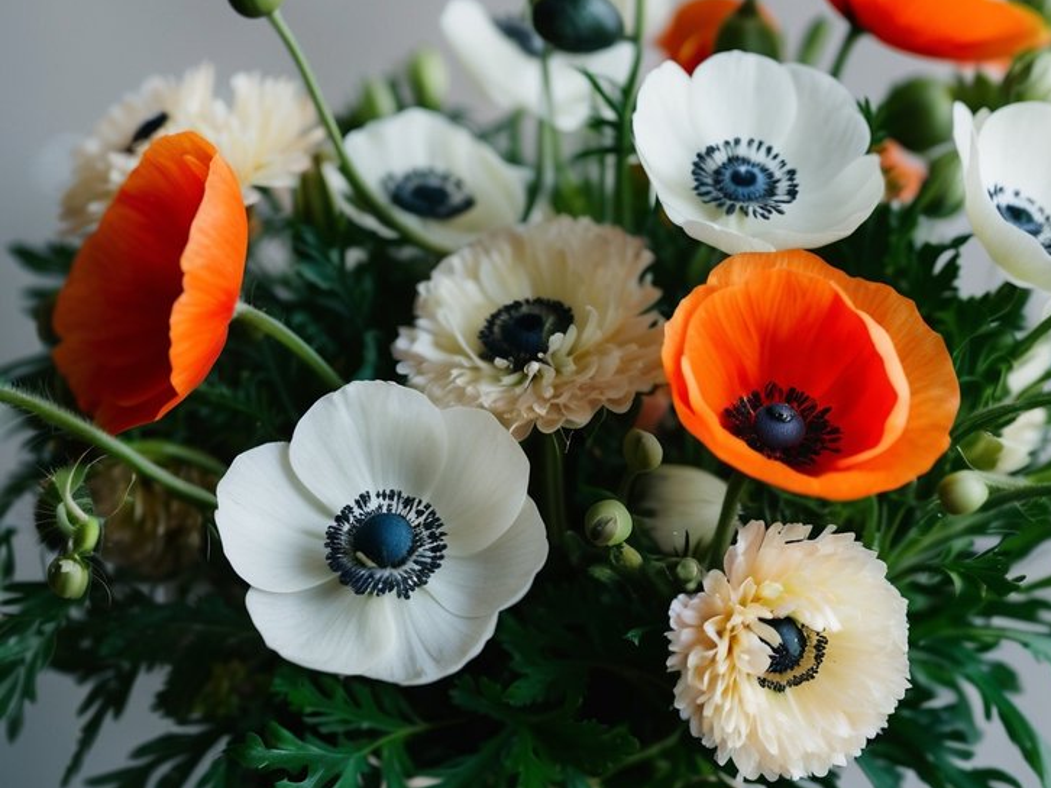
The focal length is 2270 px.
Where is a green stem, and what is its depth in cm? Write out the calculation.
Pixel: (336, 136)
Endpoints: (271, 16), (397, 233)
Apparent size = sqrt((397 - 271)^2 + (233 - 16)^2) = 251 px
True size: about 6.5 cm
Depth = focal length * true size / apparent size = 2270 * 6.5 / 251 = 58.8 cm
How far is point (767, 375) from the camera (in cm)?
51.6
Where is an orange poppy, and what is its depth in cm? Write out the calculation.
Pixel: (155, 287)
Endpoints: (106, 428), (204, 139)
Apparent size = sqrt((204 - 106)^2 + (428 - 139)^2) = 305 px
True size: about 7.2 cm
Depth = focal length * true size / apparent size = 2270 * 7.2 / 305 = 53.6 cm
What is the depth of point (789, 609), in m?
0.506
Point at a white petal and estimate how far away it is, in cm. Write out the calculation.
Pixel: (368, 443)
Endpoints: (288, 457), (443, 429)
Apparent size = sqrt((443 - 288)^2 + (457 - 429)^2) = 158 px
True size: about 3.7 cm
Depth = focal length * true size / apparent size = 2270 * 3.7 / 158 = 53.2 cm
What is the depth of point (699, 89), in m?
0.555
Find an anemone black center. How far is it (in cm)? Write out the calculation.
Pixel: (385, 543)
Endpoints: (326, 552), (443, 533)
Apparent size = sqrt((443 - 326)^2 + (552 - 533)^2) = 119 px
True size: about 2.8 cm
Depth = focal length * true size / apparent size = 2270 * 2.8 / 119 = 53.4 cm
